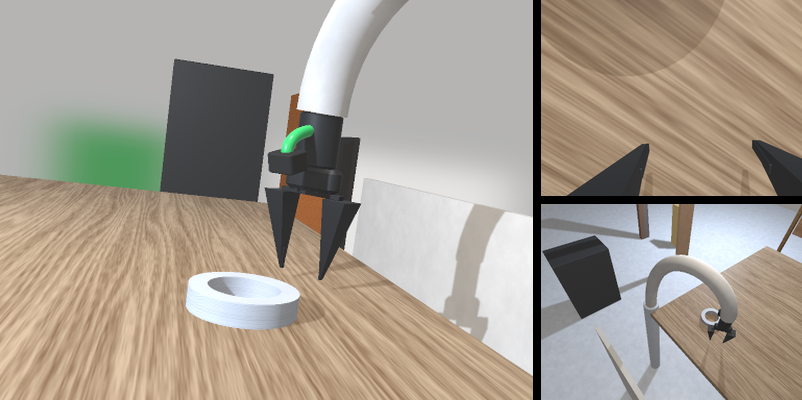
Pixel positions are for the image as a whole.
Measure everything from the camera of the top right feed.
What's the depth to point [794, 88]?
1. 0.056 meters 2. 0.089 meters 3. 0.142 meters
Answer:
3.
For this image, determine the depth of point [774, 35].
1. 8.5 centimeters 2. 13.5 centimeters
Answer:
2.
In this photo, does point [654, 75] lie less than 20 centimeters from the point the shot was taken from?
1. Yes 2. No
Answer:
1.
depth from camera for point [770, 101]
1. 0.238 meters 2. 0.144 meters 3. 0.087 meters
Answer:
2.
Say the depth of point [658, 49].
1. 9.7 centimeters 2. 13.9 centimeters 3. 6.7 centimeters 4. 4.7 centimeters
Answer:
2.
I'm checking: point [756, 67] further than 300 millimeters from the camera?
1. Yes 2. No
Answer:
2.
